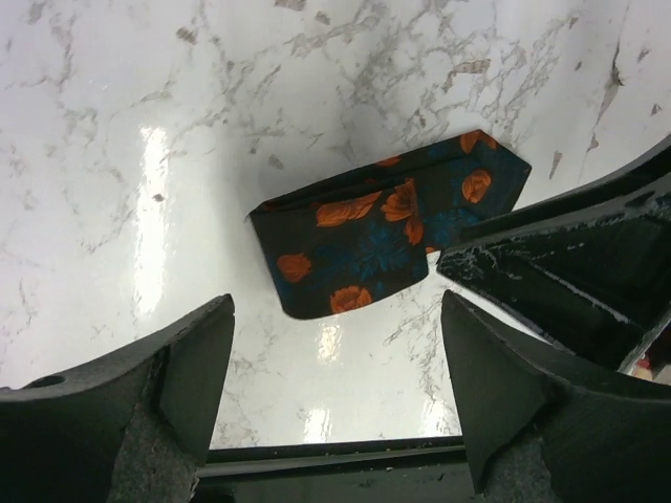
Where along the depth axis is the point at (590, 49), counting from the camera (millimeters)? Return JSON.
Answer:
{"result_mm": 294}
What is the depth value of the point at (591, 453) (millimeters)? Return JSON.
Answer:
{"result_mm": 61}
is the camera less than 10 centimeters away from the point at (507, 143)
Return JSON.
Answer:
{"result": false}
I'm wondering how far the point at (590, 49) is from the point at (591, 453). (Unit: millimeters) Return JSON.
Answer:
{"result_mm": 326}
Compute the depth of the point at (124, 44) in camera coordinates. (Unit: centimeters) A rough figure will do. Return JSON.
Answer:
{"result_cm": 22}
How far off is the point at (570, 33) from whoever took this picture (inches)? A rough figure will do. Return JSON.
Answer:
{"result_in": 11}
